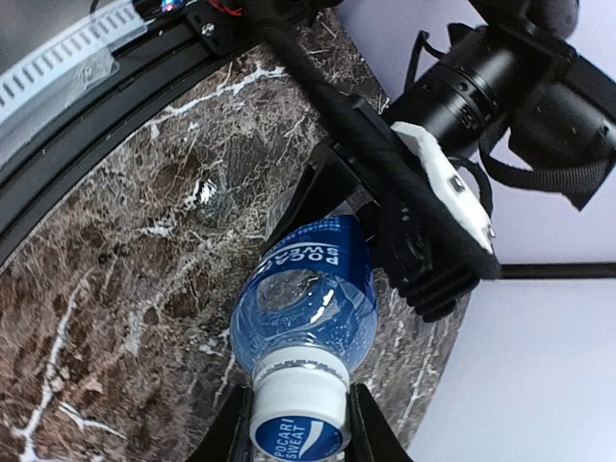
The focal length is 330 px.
Q: Find the distance between point (203, 113) and the camera. No need to be exact. Spell it out.
A: twelve inches
Q: closest to cam between point (495, 118) and point (95, 216)?
A: point (495, 118)
Q: What's the depth of point (177, 231) in this frame? No need to be exact. Spell it out.
A: twelve inches
Q: I need the actual distance from point (177, 231) to point (203, 113), not the on-screen one. No need to be exact. Spell it out.
A: five inches
Q: Compare the depth of point (113, 55) and point (410, 142). Which is farther?
A: point (113, 55)
Q: What's the distance from my viewpoint to point (77, 317)? No need to be exact. Spell it out.
A: nine inches
